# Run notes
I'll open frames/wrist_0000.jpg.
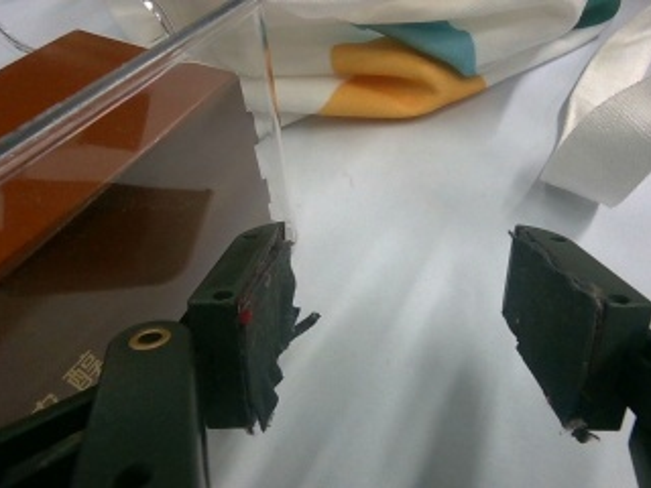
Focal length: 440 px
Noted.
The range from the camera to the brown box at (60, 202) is 0.075m.
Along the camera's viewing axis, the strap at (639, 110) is 0.109m out.
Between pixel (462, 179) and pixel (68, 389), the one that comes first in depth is pixel (68, 389).
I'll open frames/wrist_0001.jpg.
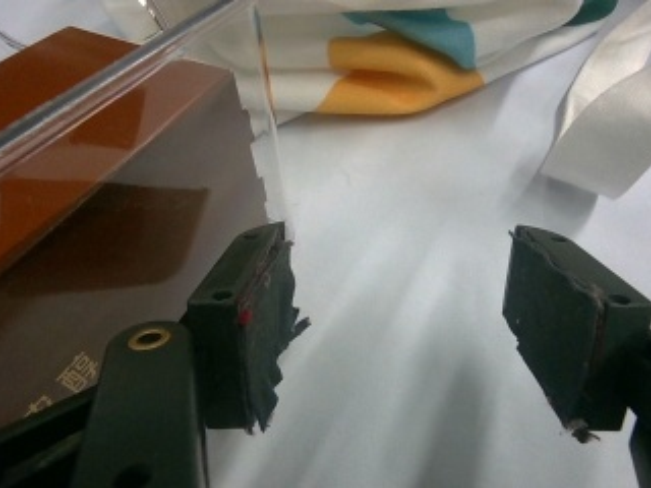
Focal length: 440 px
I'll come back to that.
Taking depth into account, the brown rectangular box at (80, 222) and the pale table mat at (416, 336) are 0.085m apart.
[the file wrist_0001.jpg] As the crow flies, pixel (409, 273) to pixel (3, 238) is 0.099m.
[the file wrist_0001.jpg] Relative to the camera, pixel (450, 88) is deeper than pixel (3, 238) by 0.098m.
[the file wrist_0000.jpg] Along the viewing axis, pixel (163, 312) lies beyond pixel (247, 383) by 0.041m.
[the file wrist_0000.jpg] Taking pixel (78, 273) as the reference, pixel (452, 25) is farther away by 0.072m.
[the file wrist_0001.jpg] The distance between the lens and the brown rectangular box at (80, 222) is 0.077m.
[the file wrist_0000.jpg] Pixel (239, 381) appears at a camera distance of 0.062m.
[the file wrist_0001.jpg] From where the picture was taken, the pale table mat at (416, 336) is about 0.122m away.
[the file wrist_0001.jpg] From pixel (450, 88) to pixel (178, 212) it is 0.120m.
